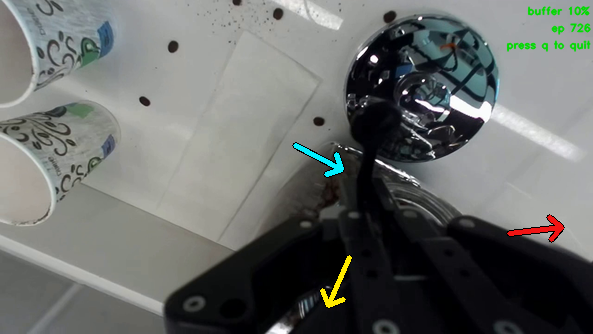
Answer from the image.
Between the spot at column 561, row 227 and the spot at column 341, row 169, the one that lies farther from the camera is the spot at column 561, row 227.
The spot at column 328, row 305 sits 8.6cm from the camera.
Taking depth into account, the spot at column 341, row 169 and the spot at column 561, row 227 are 26.4cm apart.
